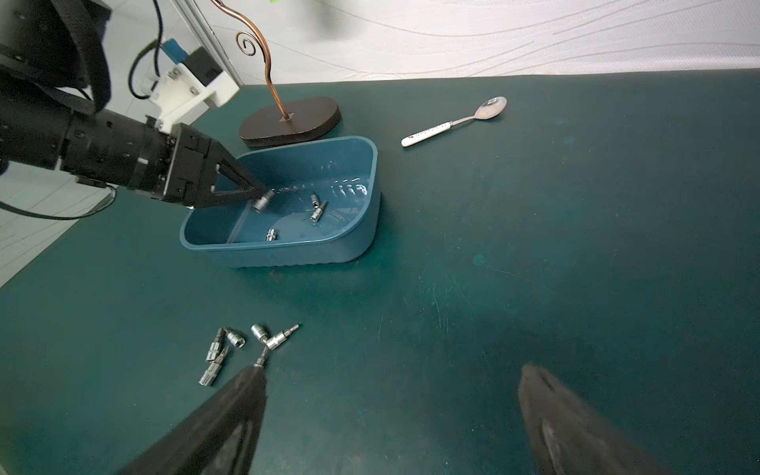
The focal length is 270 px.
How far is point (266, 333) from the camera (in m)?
0.299
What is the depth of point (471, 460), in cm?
20.4
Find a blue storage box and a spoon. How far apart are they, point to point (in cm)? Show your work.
Blue storage box: at (331, 167), depth ≈ 41.8 cm
Spoon: at (494, 104), depth ≈ 44.9 cm
Offset across the image ≈ 28.9 cm
Depth offset = 44.9 - 41.8 = 3.1 cm
Straight-line distance = sqrt(offset across the image^2 + depth offset^2) = sqrt(28.9^2 + 3.1^2) = 29.1 cm
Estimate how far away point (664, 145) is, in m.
0.348
